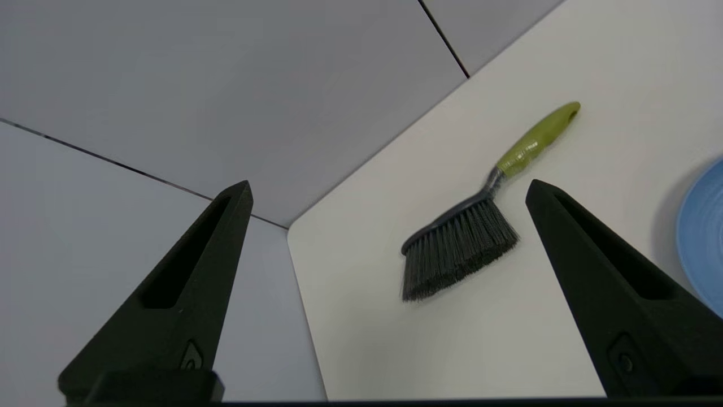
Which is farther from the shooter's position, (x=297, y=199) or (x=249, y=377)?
(x=297, y=199)

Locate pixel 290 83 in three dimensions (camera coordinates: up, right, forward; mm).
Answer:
(158, -96, 458)

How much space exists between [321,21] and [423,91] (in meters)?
0.195

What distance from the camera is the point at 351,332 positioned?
51.6cm

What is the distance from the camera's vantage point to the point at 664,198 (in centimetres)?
35.2

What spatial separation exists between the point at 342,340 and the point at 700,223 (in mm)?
426

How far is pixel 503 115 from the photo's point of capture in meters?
0.490

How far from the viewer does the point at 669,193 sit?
0.351 meters

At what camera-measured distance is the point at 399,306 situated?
0.486 metres

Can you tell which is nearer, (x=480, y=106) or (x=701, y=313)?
(x=701, y=313)

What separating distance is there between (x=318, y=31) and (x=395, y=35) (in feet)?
0.325

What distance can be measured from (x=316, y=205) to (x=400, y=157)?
179 mm

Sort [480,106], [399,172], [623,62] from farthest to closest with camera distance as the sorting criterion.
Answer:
[399,172], [480,106], [623,62]

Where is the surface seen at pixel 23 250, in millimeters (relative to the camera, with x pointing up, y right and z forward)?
(-39, -315, 331)

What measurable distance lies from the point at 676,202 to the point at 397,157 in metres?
0.346

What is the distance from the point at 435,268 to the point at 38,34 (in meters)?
0.456

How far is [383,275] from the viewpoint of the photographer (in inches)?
20.36

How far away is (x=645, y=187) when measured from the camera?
36.5 centimetres

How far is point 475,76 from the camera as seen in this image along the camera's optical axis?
0.540 m

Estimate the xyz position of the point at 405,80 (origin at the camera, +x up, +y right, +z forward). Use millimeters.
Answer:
(181, 55, 516)

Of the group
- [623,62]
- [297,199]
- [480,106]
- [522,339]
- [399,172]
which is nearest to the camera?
[522,339]

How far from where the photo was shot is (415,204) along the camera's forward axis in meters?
0.526

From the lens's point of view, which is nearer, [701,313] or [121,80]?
[701,313]
